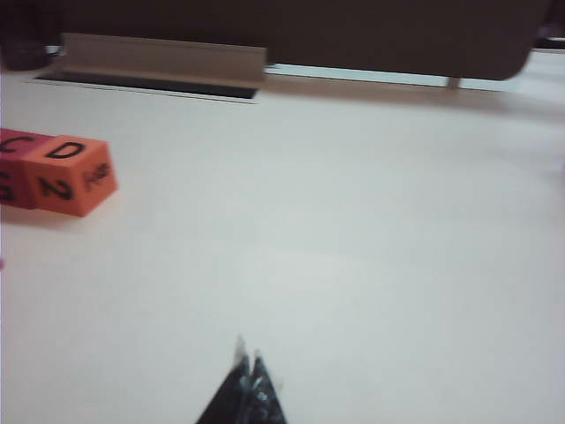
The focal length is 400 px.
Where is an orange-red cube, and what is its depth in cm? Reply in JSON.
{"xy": [71, 174], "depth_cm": 33.4}
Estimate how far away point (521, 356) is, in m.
0.254
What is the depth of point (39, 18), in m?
0.693
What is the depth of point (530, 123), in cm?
57.6
